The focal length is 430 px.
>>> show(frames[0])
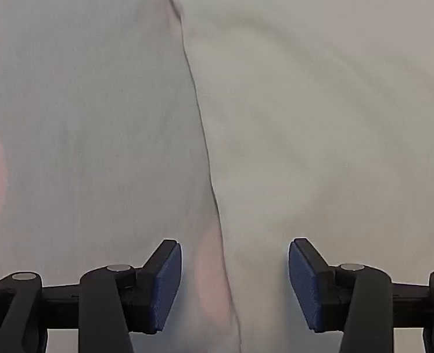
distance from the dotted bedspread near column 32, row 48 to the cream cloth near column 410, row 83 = 8.7 inches.
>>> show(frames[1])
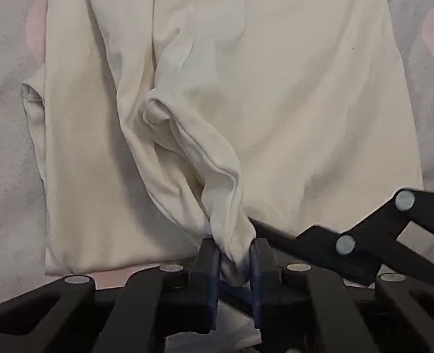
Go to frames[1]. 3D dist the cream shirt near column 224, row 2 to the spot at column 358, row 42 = 4.3 inches.
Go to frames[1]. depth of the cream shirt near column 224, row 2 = 9.2 inches.
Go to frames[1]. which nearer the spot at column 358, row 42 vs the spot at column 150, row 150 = The spot at column 150, row 150.
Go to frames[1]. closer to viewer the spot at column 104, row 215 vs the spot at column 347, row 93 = The spot at column 104, row 215.
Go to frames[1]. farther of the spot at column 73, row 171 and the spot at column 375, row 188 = The spot at column 375, row 188.
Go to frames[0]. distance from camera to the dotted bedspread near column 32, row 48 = 8.8 inches.
